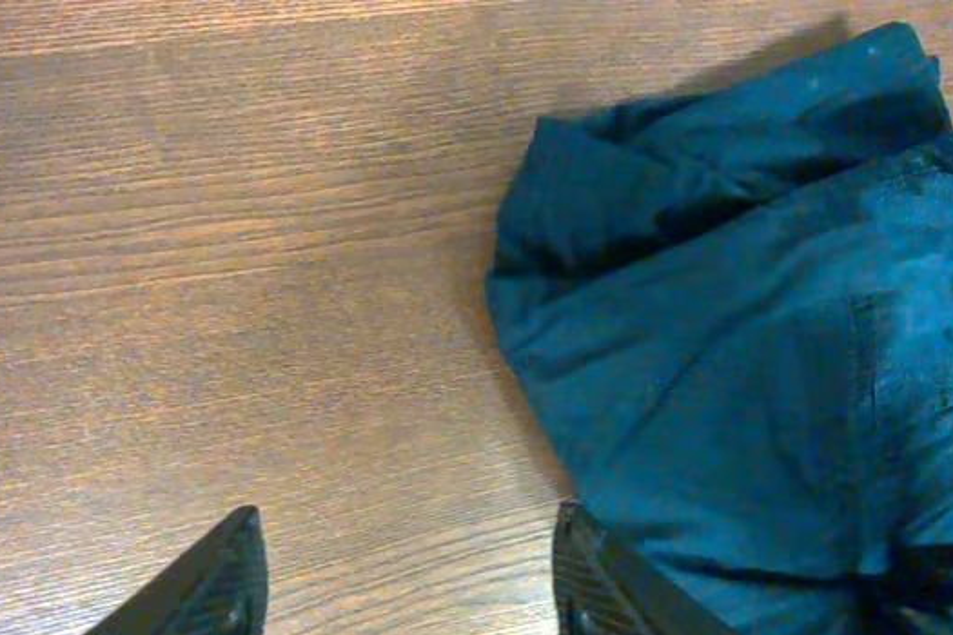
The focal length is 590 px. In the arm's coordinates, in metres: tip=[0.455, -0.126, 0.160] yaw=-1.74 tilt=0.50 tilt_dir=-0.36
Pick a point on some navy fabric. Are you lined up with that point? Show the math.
Navy fabric: at (741, 293)
Spot straight below the gripper: (372, 416)
Gap right in the picture ≈ 0.163 m
Gap up in the picture ≈ 0.056 m
Picture right, in the arm's axes = (cos(yaw), sin(yaw)) = (cos(-1.74), sin(-1.74)) = (-0.168, -0.986)
Picture up, in the arm's axes = (-sin(yaw), cos(yaw)) = (0.986, -0.168)
Move = gap right * picture right + gap up * picture up = 0.163 * (-0.168, -0.986) + 0.056 * (0.986, -0.168) = (0.028, -0.170) m
Target = tip + move = (0.455, -0.126) + (0.028, -0.170) = (0.483, -0.296) m
Distance to move = sqrt(0.028^2 + (-0.170)^2) = 0.172 m
Lined up (within 0.02 m)? 0.172 >= 0.02, so no
